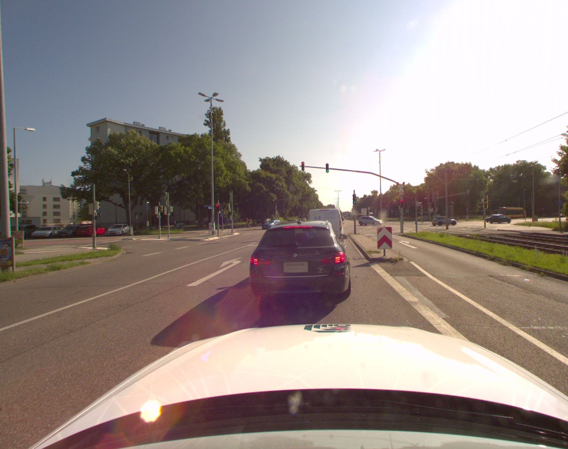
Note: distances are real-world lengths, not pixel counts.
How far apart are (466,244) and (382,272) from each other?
26.1 feet

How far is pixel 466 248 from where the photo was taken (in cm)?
1147

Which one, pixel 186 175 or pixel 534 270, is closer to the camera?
pixel 534 270

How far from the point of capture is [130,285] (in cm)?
769

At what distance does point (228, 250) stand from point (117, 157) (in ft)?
161

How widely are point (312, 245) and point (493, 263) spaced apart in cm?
737

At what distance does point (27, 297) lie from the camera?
7276 millimetres

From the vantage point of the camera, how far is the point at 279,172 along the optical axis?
63363 millimetres

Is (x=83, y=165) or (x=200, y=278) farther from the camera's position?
(x=83, y=165)

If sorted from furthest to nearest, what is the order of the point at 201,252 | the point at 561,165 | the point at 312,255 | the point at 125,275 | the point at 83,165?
the point at 83,165, the point at 561,165, the point at 201,252, the point at 125,275, the point at 312,255

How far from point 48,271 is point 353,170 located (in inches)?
868

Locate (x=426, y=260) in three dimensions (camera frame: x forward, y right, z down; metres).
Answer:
(8.96, 4.78, 1.20)

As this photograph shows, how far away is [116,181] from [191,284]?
54574 millimetres

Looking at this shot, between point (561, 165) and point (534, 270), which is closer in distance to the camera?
point (534, 270)

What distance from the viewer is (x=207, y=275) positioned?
846cm

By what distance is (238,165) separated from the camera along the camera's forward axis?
56.0 metres

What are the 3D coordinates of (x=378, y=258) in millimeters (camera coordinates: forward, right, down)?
(9238, 3192, 1120)

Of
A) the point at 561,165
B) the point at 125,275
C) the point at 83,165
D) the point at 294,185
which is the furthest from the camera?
the point at 294,185

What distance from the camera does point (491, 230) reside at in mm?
24983

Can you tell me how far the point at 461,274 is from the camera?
6902mm

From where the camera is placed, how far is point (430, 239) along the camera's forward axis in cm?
1603

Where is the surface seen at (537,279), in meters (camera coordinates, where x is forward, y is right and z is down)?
(6.14, 6.15, 1.33)

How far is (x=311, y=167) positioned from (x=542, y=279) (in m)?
22.0
